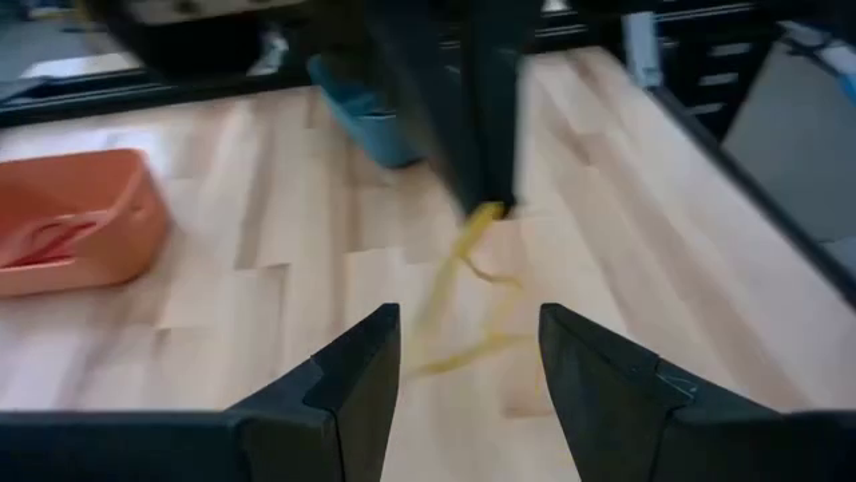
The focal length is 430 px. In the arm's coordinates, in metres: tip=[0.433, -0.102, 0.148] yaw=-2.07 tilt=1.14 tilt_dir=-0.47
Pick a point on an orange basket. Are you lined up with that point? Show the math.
Orange basket: pixel (67, 221)
Where the gripper would land if lowered vertically: below the picture
Gap right in the picture ≈ -0.336 m
Gap up in the picture ≈ 0.211 m
Picture right, in the arm's axes = (cos(yaw), sin(yaw)) = (cos(-2.07), sin(-2.07)) = (-0.479, -0.878)
Picture up, in the arm's axes = (-sin(yaw), cos(yaw)) = (0.878, -0.479)
Move = gap right × picture right + gap up × picture up = -0.336 × (-0.479, -0.878) + 0.211 × (0.878, -0.479) = (0.346, 0.194) m
New position = tip + move = (0.433, -0.102) + (0.346, 0.194) = (0.779, 0.092) m
Distance to move = √(0.346² + 0.194²) = 0.397 m
Lined up (within 0.02 m)? 0.397 ≥ 0.02, so no
